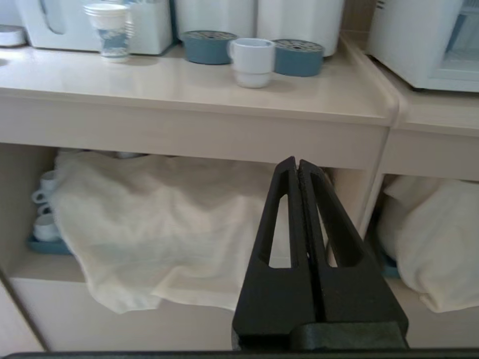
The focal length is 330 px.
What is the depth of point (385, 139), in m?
0.56
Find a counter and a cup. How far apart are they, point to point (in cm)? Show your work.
Counter: at (149, 95), depth ≈ 53.1 cm
Cup: at (252, 60), depth ≈ 56.0 cm
Gap across the image ≈ 18.0 cm
Depth gap = 56.0 - 53.1 = 2.9 cm
Total distance = √(gap across the image² + depth gap²) = √(18.0² + 2.9²) = 18.2 cm
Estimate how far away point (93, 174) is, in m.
0.82
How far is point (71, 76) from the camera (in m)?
0.58
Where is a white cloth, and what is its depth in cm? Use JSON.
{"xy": [158, 219], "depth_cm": 79.0}
